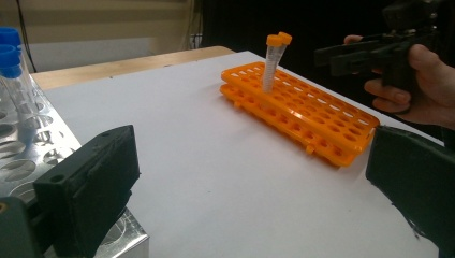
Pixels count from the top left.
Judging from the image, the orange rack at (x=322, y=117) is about 23.9cm long.
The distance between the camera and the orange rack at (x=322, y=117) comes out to 33.3cm.
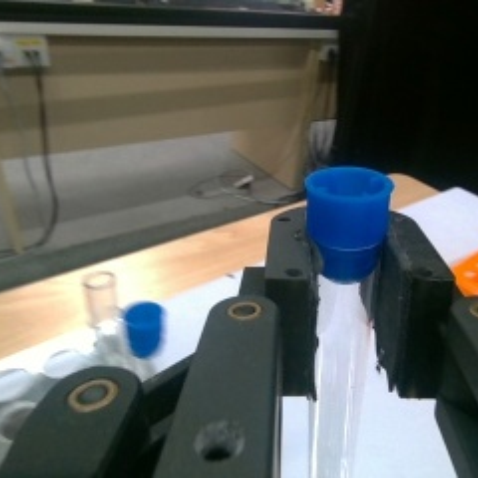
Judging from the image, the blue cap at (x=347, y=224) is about 2.5cm long.
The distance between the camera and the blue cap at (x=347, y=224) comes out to 8.7cm.
